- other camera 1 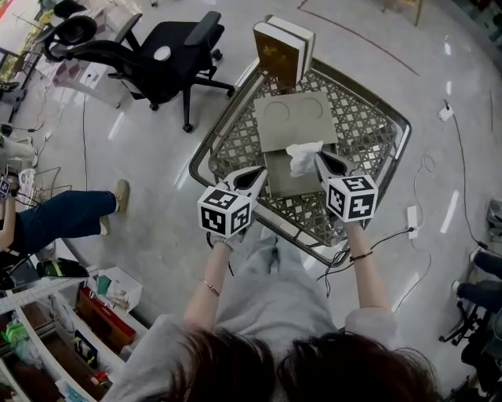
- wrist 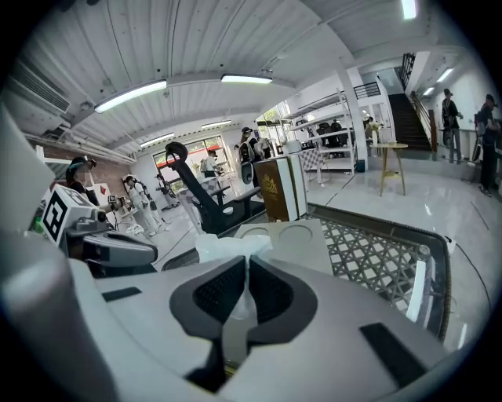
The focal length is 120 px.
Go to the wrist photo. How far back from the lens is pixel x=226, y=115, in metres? 3.62 metres
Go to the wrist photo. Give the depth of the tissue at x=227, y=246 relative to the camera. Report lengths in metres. 0.12 metres
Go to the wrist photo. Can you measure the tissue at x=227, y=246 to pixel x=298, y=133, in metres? 4.67 metres
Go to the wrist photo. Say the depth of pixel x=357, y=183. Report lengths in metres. 1.79 metres
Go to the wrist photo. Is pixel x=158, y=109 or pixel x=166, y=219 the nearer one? pixel x=158, y=109
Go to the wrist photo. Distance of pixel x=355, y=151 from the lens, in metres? 2.22 metres
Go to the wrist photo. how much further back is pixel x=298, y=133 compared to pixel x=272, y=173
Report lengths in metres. 3.37 metres
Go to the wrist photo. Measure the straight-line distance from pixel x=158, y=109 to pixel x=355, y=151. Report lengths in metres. 4.99 metres
